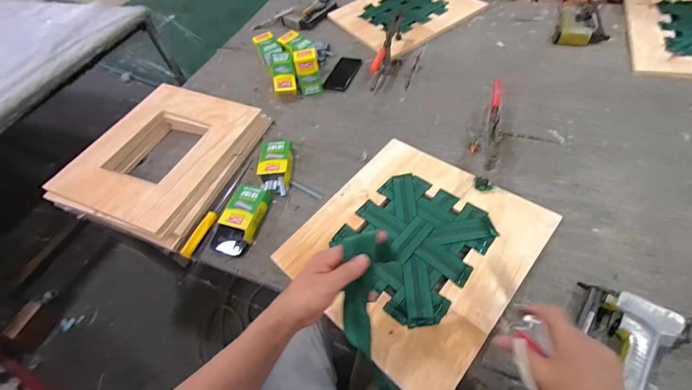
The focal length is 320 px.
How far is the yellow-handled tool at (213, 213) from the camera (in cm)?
77.8
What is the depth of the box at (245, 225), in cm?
74.3
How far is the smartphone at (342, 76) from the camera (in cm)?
104.8
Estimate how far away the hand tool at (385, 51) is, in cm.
99.3
